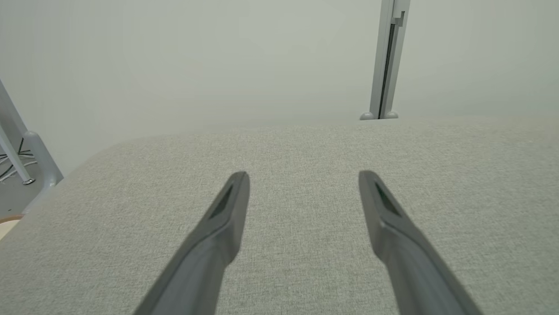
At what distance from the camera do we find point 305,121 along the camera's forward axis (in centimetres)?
79.7

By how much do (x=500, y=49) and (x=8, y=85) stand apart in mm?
1302

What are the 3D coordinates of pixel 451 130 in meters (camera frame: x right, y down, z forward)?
(0.266, -0.042, 0.395)

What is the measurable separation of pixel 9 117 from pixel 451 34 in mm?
1212

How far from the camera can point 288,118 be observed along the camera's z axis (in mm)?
796

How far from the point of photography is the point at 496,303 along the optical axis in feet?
0.58

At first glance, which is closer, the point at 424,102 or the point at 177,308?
the point at 177,308

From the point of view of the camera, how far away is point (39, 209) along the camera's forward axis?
13.47 inches

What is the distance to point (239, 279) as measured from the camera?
21.6cm

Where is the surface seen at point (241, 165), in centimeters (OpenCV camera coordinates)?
(-4.6, 1.0, 35.4)

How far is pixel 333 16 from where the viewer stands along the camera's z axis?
2.146 feet

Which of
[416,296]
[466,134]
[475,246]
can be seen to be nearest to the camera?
[416,296]

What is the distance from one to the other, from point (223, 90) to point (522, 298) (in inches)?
28.52

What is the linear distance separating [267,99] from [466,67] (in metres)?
0.56

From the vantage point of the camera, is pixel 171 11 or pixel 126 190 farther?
pixel 171 11

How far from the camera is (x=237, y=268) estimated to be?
22.5 centimetres

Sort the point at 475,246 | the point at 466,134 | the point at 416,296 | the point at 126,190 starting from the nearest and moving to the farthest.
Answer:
the point at 416,296, the point at 475,246, the point at 126,190, the point at 466,134

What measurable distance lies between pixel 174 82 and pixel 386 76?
57.0 centimetres

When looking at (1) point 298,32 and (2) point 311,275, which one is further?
(1) point 298,32

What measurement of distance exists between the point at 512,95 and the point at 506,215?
72.3cm

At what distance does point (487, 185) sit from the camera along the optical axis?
27.2 cm

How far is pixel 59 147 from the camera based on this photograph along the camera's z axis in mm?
851

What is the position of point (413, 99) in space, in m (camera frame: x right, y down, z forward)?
(0.385, -0.166, 0.752)
